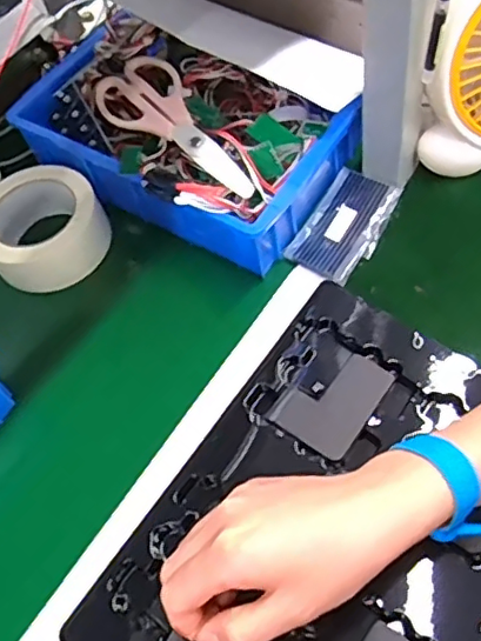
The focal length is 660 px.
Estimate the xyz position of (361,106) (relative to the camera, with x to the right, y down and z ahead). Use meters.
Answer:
(0.105, -0.186, 0.550)

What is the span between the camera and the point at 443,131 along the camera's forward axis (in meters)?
0.576

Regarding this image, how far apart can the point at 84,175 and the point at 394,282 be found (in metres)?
0.307

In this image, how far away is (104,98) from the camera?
610 millimetres

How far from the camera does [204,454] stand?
1.484 feet

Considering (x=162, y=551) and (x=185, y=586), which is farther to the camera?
(x=162, y=551)

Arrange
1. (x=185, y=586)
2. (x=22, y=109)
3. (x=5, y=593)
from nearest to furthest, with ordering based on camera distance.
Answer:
(x=185, y=586)
(x=5, y=593)
(x=22, y=109)

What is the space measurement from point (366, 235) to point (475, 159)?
5.16 inches

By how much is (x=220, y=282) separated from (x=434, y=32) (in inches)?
11.29

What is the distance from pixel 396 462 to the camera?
365 mm

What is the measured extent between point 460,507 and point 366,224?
0.302m

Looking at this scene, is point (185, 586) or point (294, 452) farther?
point (294, 452)

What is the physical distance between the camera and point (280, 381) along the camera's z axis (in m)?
0.473

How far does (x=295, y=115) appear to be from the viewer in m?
0.574

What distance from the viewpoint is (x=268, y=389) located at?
0.470 metres

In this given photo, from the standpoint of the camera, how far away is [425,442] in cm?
37.1

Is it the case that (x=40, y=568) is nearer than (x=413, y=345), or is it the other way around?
(x=413, y=345)

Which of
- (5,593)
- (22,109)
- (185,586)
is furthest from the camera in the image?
(22,109)

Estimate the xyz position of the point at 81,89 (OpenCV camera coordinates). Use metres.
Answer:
(-0.148, -0.217, 0.616)

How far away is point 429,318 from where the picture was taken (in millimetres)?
553

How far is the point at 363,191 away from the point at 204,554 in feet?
1.249

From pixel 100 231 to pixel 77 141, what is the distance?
0.085 m

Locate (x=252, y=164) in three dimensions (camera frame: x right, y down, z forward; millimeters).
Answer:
(11, -138, 566)
